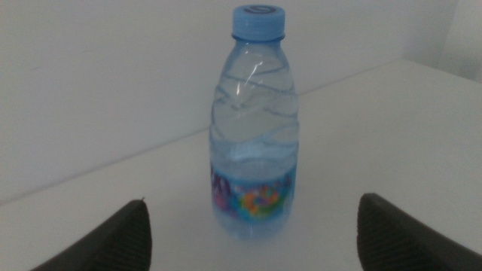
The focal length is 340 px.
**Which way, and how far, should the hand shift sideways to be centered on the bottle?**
right by 7 mm

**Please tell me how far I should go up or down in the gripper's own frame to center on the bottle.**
up by 13 mm

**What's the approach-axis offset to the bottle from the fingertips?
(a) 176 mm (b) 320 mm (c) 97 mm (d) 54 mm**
c

